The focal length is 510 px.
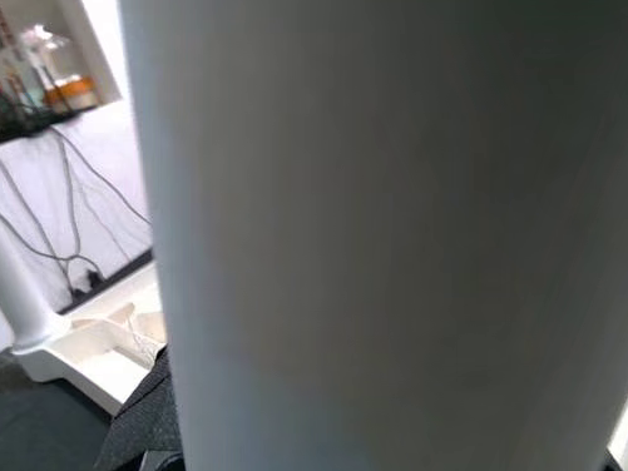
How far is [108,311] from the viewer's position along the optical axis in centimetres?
41.5

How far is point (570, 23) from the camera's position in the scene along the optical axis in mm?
37

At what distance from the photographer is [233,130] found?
0.042 meters

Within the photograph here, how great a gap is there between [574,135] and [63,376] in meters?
0.419

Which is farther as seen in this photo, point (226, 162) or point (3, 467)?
point (3, 467)

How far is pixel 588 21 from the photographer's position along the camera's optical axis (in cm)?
3.7

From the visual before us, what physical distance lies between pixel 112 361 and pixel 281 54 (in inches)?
14.66

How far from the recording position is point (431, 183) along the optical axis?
4.0 cm

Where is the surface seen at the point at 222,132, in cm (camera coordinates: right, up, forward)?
(-0.8, 0.9, 4.2)

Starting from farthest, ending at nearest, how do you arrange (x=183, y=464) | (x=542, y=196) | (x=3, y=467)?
(x=3, y=467)
(x=183, y=464)
(x=542, y=196)

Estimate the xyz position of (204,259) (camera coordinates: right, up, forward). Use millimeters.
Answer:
(-11, -2, 49)

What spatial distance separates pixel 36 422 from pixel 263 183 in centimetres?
40.2

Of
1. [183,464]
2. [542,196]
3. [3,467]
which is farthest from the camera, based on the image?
[3,467]

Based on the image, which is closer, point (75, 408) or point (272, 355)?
point (272, 355)

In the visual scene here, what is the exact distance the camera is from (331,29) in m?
0.037

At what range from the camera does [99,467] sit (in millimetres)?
63

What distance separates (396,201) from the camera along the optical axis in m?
0.040

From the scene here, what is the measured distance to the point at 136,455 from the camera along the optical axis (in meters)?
0.063

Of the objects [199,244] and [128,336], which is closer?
[199,244]

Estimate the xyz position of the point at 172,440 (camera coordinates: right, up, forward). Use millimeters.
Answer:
(-19, -27, 64)

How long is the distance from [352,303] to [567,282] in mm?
18

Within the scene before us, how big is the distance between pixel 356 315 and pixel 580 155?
2.2 centimetres
